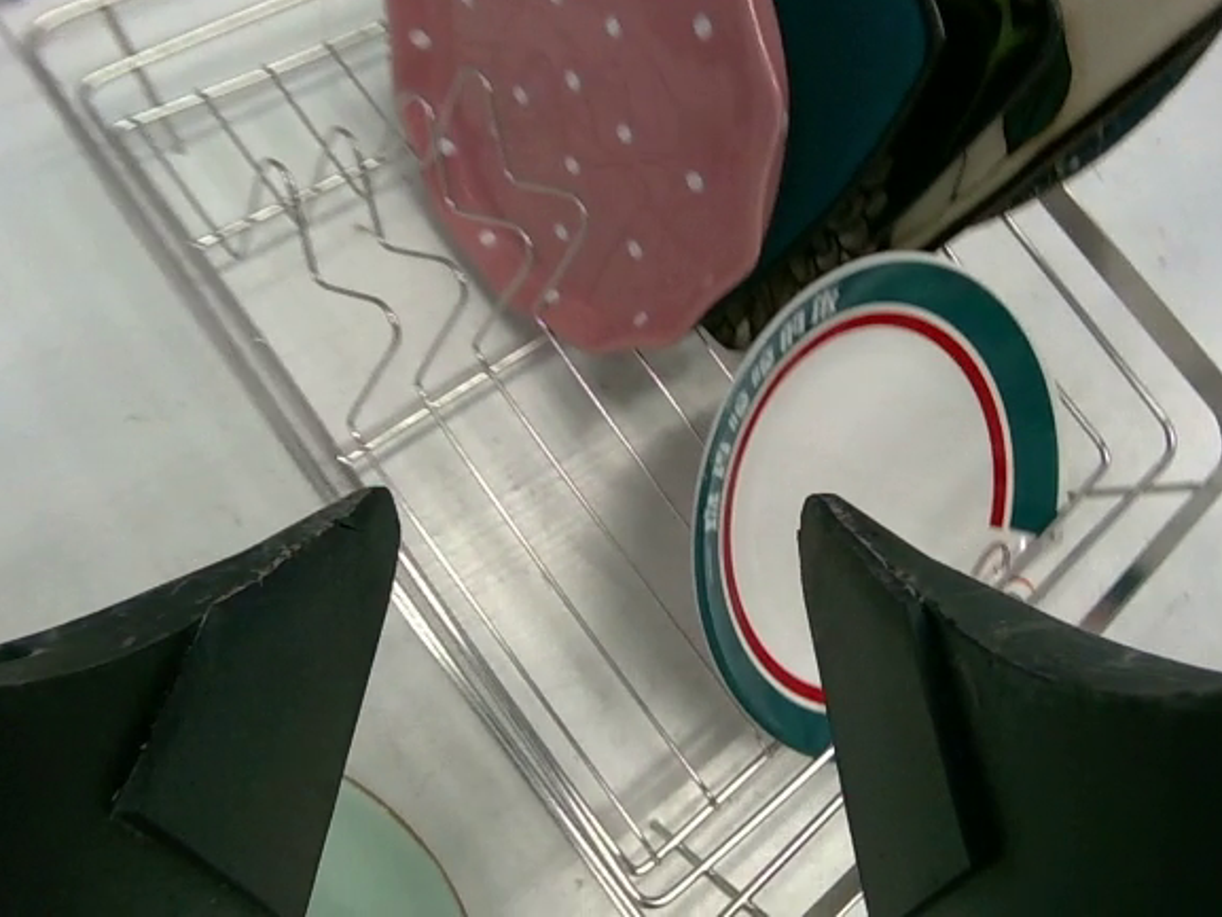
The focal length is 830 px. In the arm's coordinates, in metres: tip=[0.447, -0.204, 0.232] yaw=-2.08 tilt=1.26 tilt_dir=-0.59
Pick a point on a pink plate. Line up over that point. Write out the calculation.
Pink plate: at (613, 22)
Where the gripper would land: (487, 633)
Error right in the image: about 0.016 m
Error up in the image: about 0.183 m
Image right, in the arm's axes = (cos(yaw), sin(yaw)) = (cos(-2.08), sin(-2.08)) = (-0.487, -0.873)
Image up, in the arm's axes = (-sin(yaw), cos(yaw)) = (0.873, -0.487)
Move = error right * image right + error up * image up = 0.016 * (-0.487, -0.873) + 0.183 * (0.873, -0.487) = (0.152, -0.103) m
Goal = tip + move = (0.447, -0.204) + (0.152, -0.103) = (0.599, -0.307) m
Length of the move = sqrt(0.152^2 + (-0.103)^2) = 0.184 m
Lined up to begin with (within 0.02 m)? 0.184 >= 0.02, so no
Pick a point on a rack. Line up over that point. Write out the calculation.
Rack: at (212, 75)
Where the gripper would land: (487, 633)
Error right in the image: about -0.146 m
Error up in the image: about 0.246 m
Image right, in the arm's axes = (cos(yaw), sin(yaw)) = (cos(-2.08), sin(-2.08)) = (-0.487, -0.873)
Image up, in the arm's axes = (-sin(yaw), cos(yaw)) = (0.873, -0.487)
Move = error right * image right + error up * image up = -0.146 * (-0.487, -0.873) + 0.246 * (0.873, -0.487) = (0.286, 0.008) m
Goal = tip + move = (0.447, -0.204) + (0.286, 0.008) = (0.733, -0.196) m
Length of the move = sqrt(0.286^2 + 0.008^2) = 0.286 m
Lined up to begin with (within 0.02 m)? 0.286 >= 0.02, so no
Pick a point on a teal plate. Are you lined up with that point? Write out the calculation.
Teal plate: at (890, 392)
Where the gripper would land: (487, 633)
Error right in the image: about 0.150 m
Error up in the image: about 0.093 m
Image right, in the arm's axes = (cos(yaw), sin(yaw)) = (cos(-2.08), sin(-2.08)) = (-0.487, -0.873)
Image up, in the arm's axes = (-sin(yaw), cos(yaw)) = (0.873, -0.487)
Move = error right * image right + error up * image up = 0.150 * (-0.487, -0.873) + 0.093 * (0.873, -0.487) = (0.008, -0.176) m
Goal = tip + move = (0.447, -0.204) + (0.008, -0.176) = (0.455, -0.380) m
Length of the move = sqrt(0.008^2 + (-0.176)^2) = 0.176 m
Lined up (within 0.02 m)? 0.176 >= 0.02, so no
